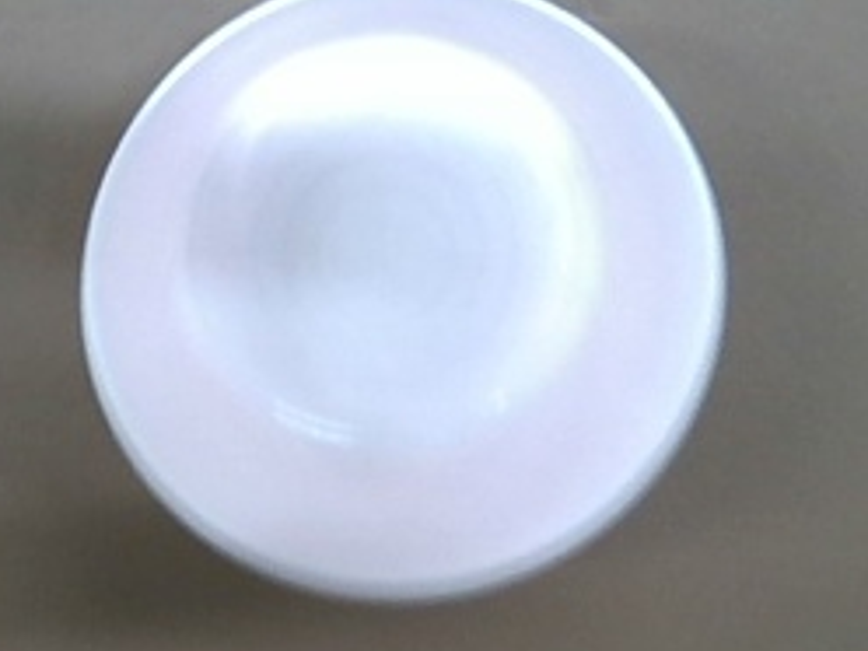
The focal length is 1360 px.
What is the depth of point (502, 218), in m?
0.287
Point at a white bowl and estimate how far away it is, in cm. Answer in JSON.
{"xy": [407, 243], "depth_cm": 29.1}
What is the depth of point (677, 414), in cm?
27.1
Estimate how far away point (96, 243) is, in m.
0.281
